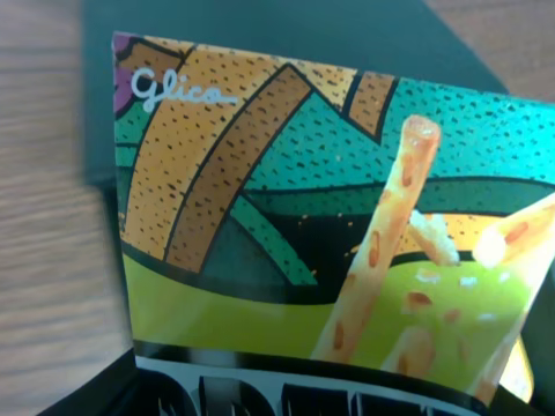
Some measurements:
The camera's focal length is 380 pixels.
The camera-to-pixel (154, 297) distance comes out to 7 cm.
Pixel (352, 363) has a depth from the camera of 6 cm.
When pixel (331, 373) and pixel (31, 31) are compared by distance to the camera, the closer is pixel (331, 373).
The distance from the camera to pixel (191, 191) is 6 cm.
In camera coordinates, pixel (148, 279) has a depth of 7 cm.
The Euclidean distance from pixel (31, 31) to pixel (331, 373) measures 27 cm.
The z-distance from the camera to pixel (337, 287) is 6 cm.
